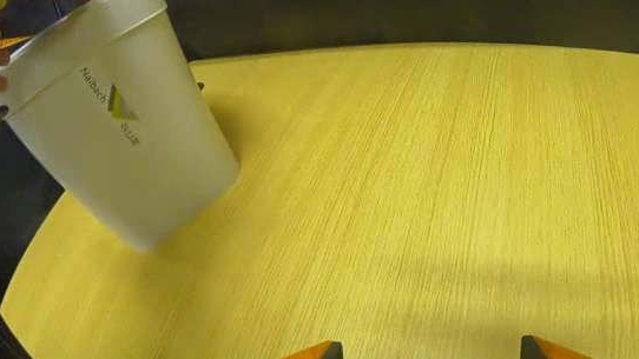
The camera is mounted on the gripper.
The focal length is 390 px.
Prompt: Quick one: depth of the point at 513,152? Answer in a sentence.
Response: From the viewpoint of this photo, the point at 513,152 is 0.355 metres away.

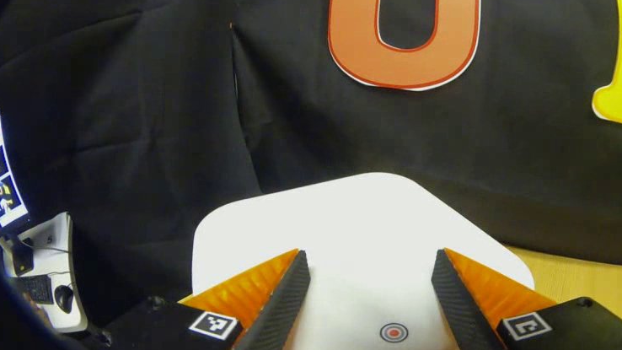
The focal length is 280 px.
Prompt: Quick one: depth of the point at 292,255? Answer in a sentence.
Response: From the viewpoint of this photo, the point at 292,255 is 0.152 metres away.

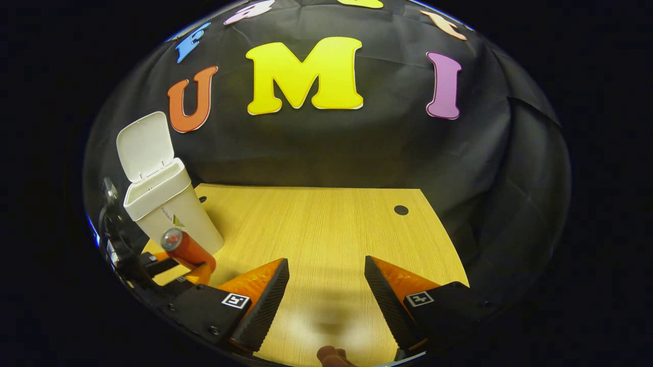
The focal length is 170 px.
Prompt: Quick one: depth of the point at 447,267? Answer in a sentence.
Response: From the viewpoint of this photo, the point at 447,267 is 0.305 metres away.

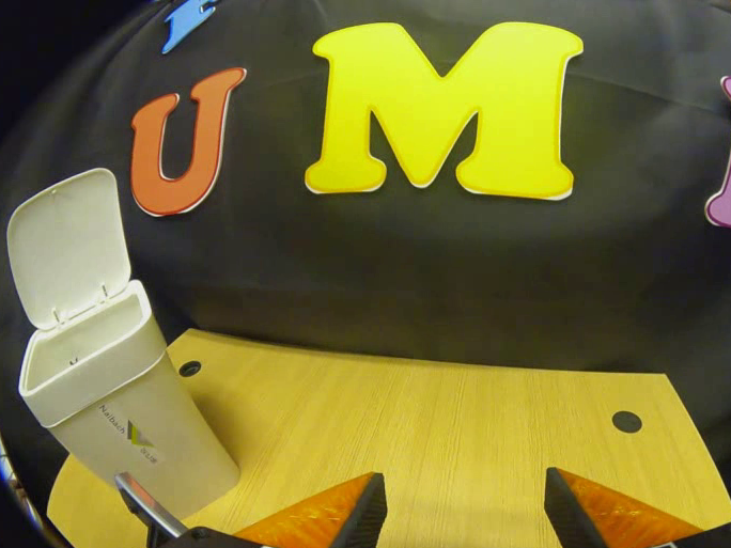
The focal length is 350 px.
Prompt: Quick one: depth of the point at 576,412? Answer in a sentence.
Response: From the viewpoint of this photo, the point at 576,412 is 0.409 metres away.

